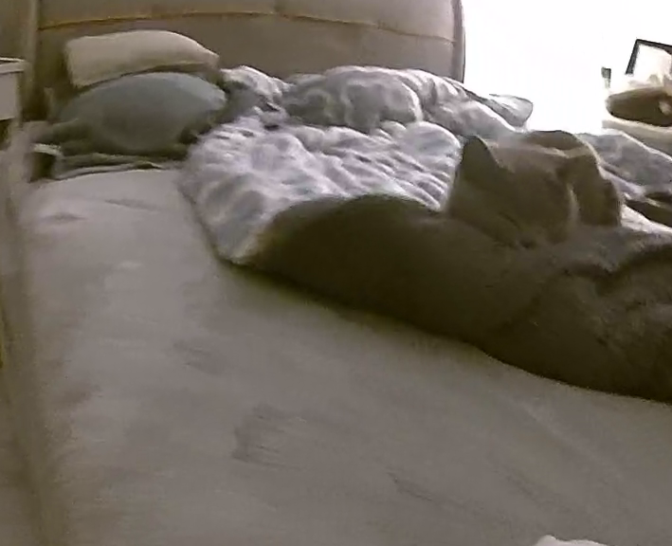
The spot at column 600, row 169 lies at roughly 59 cm from the camera.
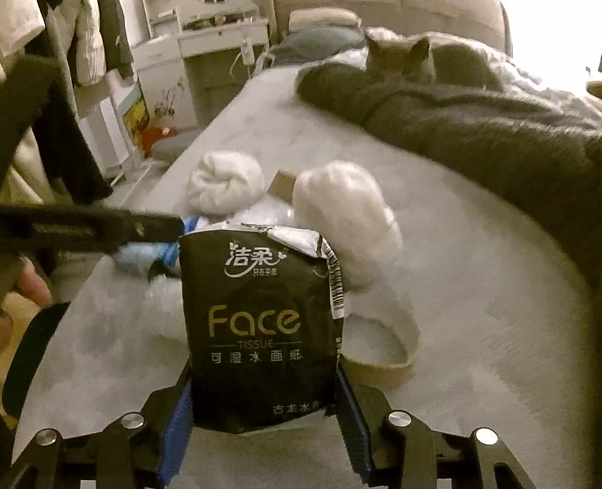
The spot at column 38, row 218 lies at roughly 9 cm from the camera.
